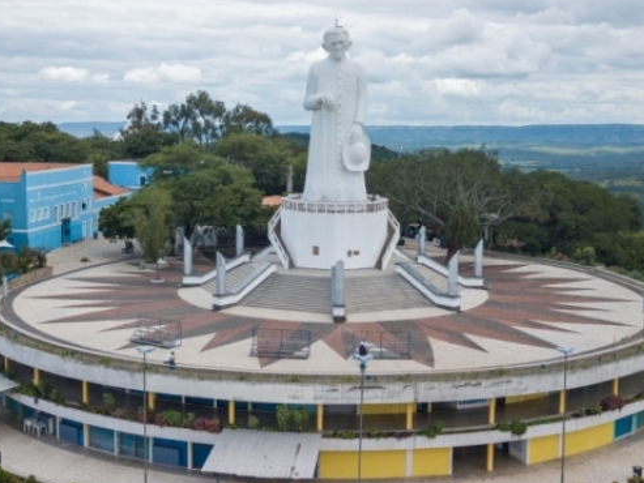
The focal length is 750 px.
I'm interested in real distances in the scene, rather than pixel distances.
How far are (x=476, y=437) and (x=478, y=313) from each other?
12254 millimetres

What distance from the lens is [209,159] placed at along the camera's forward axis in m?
70.8

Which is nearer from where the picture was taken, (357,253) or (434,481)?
(434,481)

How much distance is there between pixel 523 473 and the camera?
29471mm

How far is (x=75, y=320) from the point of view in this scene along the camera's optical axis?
3833cm

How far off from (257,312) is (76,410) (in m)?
11.9

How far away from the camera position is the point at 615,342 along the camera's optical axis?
3460 cm

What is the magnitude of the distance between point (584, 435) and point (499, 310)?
10.8 meters

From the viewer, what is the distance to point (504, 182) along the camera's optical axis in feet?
212

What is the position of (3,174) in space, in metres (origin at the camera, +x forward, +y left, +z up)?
(60.83, 25.51, 5.40)

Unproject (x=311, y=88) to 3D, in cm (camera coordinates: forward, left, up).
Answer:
(4803, 67, 984)

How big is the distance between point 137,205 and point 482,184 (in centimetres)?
2823

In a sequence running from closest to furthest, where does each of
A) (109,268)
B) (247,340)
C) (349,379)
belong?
1. (349,379)
2. (247,340)
3. (109,268)

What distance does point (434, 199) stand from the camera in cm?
6394

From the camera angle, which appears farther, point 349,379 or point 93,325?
point 93,325

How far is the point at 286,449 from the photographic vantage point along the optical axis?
88.9 feet

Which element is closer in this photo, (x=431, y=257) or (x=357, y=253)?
(x=357, y=253)

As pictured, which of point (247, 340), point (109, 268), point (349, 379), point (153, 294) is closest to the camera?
point (349, 379)

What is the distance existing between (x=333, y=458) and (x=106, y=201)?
172ft

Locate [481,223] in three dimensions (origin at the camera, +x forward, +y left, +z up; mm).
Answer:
(61271, -13035, 1442)

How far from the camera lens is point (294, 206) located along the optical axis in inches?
1867

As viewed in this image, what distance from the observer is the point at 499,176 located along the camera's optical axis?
213 ft

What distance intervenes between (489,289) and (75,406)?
26.0 meters
